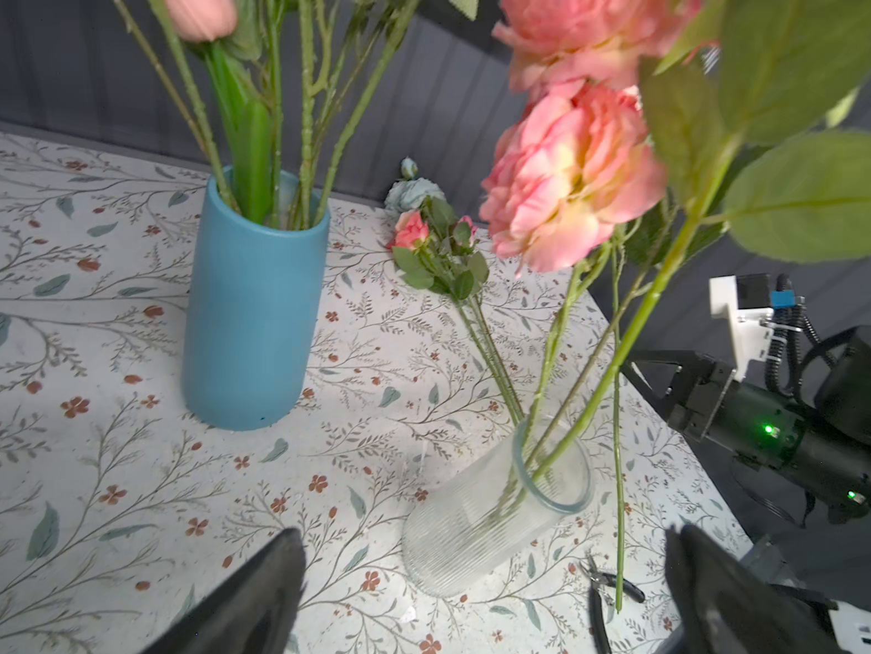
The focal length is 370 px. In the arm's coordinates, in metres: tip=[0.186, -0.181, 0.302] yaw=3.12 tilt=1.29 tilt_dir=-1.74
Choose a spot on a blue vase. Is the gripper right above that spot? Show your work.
Blue vase: at (255, 306)
Spot straight below the gripper: below the image
Error right in the image ≈ -0.107 m
Error up in the image ≈ 0.164 m
Image right, in the arm's axes = (cos(yaw), sin(yaw)) = (cos(3.12), sin(3.12)) = (-1.000, 0.022)
Image up, in the arm's axes = (-sin(yaw), cos(yaw)) = (-0.022, -1.000)
Move = error right · image right + error up · image up = -0.107 · (-1.000, 0.022) + 0.164 · (-0.022, -1.000) = (0.103, -0.166) m
New position = tip + move = (0.186, -0.181) + (0.103, -0.166) = (0.289, -0.347) m
Length of the move = √(0.103² + (-0.166)²) = 0.195 m
Lined up (within 0.02 m)? 0.195 ≥ 0.02, so no
